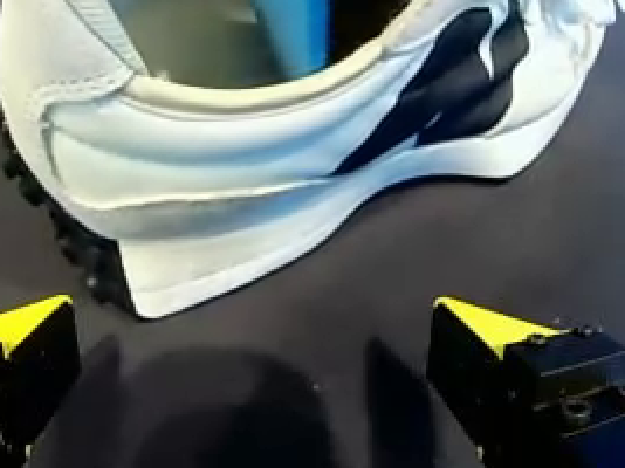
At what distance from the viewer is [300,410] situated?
0.157 meters

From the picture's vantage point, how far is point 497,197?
0.667 feet

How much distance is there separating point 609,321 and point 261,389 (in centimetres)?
14.4

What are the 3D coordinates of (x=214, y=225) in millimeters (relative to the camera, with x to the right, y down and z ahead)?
(-28, -2, 139)

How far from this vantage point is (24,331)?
3.35 inches

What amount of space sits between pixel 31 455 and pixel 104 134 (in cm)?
11.5

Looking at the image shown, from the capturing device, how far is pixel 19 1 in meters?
0.077

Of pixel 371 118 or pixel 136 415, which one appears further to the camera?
pixel 136 415

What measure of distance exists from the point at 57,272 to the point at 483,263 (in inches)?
6.34

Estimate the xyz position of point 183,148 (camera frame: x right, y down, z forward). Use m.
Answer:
(-0.028, -0.018, 0.105)

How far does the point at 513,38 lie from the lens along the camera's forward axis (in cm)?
16.2

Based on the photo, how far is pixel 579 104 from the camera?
0.776 feet

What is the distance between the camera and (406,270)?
0.184m

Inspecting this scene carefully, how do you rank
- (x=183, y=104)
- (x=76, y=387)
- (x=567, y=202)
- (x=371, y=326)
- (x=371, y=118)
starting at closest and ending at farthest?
(x=183, y=104) < (x=371, y=118) < (x=76, y=387) < (x=371, y=326) < (x=567, y=202)

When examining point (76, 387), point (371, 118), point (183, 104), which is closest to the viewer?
point (183, 104)

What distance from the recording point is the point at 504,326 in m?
0.097

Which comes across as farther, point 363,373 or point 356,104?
point 363,373

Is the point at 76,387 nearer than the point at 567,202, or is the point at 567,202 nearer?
the point at 76,387

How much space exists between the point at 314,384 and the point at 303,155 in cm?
8.0

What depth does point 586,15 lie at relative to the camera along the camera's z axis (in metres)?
0.176

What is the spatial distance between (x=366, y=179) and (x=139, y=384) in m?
0.103

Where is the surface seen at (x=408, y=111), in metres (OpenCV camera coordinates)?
(0.028, -0.035, 0.138)

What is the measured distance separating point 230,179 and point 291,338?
2.75 inches
